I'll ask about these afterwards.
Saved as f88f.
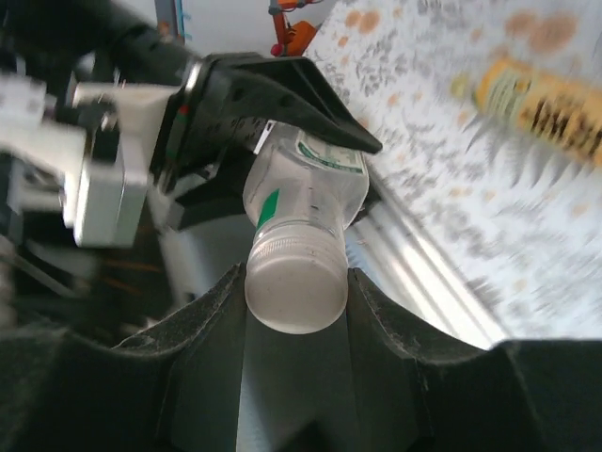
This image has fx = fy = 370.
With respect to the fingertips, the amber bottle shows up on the right side of the frame.
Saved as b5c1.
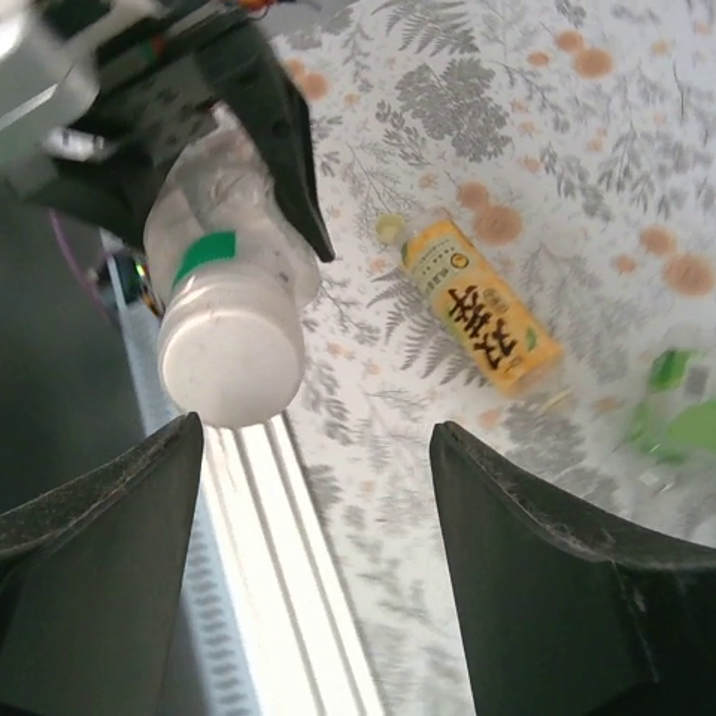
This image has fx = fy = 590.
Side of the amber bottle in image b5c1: right.
